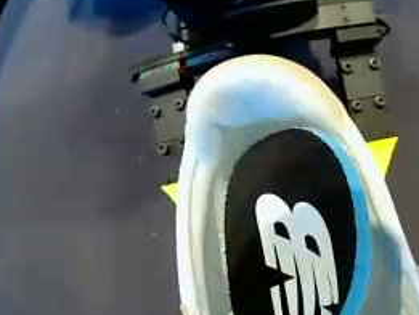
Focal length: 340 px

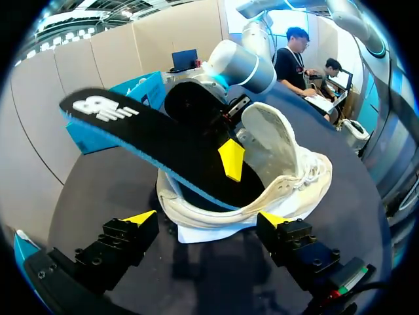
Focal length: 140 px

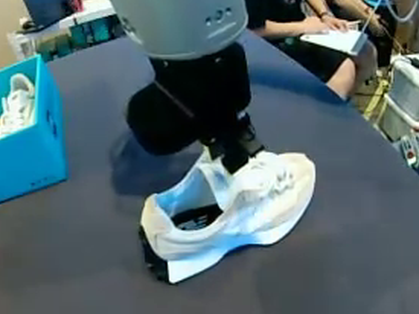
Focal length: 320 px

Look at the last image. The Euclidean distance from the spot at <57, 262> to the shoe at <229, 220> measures 27 cm.
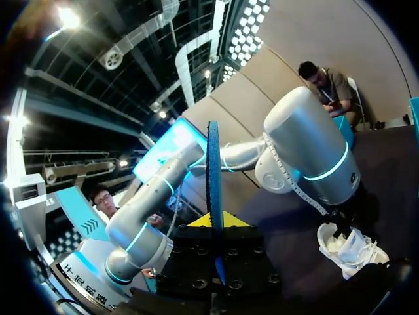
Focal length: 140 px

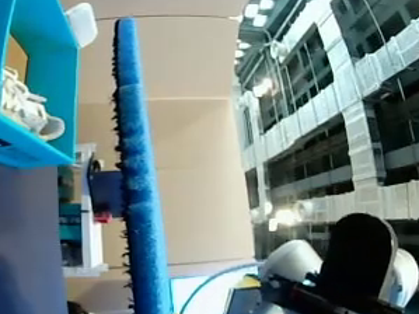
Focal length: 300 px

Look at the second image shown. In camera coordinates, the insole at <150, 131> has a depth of 10 cm.
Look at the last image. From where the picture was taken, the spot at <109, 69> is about 248 cm away.
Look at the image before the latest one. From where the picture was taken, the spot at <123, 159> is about 582 cm away.
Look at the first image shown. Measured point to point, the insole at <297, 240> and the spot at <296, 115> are 4 cm apart.
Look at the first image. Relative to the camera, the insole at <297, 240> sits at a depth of 11 cm.
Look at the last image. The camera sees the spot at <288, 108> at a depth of 770 cm.
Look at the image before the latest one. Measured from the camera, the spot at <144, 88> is 452 cm away.
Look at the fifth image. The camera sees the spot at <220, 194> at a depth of 249 cm.
